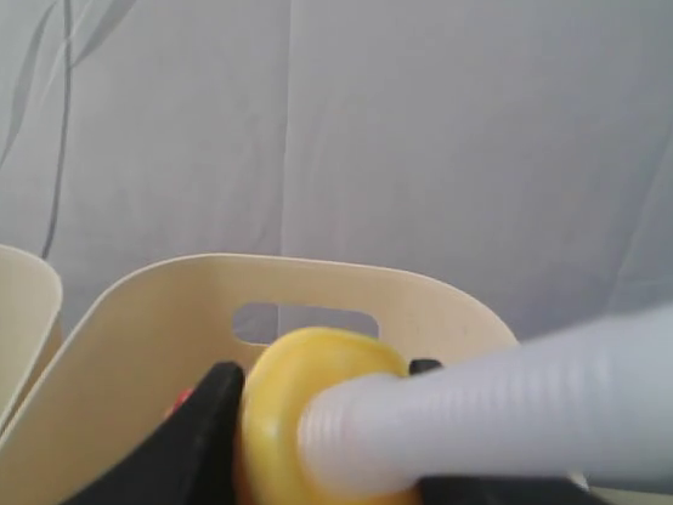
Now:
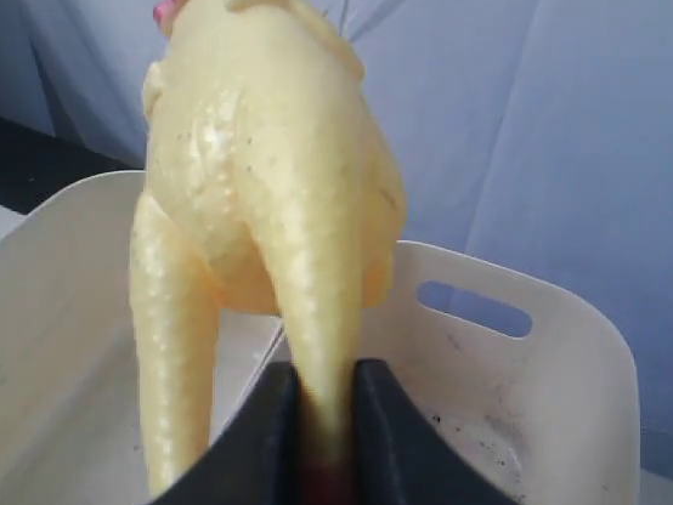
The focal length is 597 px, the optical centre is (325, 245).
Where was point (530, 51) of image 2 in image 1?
[300, 35]
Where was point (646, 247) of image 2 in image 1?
[463, 236]
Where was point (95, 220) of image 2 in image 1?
out of view
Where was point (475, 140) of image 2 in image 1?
[262, 151]
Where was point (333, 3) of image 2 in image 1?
[56, 7]
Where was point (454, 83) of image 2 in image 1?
[225, 86]
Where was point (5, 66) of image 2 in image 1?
out of view
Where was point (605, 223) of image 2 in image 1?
[418, 220]
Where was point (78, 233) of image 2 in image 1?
out of view
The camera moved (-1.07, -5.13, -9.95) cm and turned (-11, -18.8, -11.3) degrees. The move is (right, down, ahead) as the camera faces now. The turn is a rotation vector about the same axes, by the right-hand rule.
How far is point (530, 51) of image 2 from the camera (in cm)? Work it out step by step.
Match in image 1: (300, 35)
Lens distortion: small
Without the rotation = (300, 35) rotated by (11, 18.8, 11.3) degrees = (570, -102)
Disparity in y = -102 - 51 = -153 px
Pixels from centre = -102 - 245 = -347 px
Depth = (focal length * move down - pixels from centre * move ahead) / disparity = (597 * (-5.13) - (-347) * (-9.95)) / (-153) = (-3062.61 - 3452.65) / (-153) = -6515.26 / (-153) = 42.6 cm
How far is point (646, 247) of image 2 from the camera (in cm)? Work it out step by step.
Match in image 1: (463, 236)
Lens distortion: small
Without the rotation = (463, 236) rotated by (11, 18.8, 11.3) degrees = (711, 163)
Disparity in y = 163 - 247 = -84 px
Pixels from centre = 163 - 245 = -82 px
Depth = (focal length * move down - pixels from centre * move ahead) / disparity = (597 * (-5.13) - (-82) * (-9.95)) / (-84) = (-3062.61 - 815.9) / (-84) = -3878.51 / (-84) = 46.2 cm
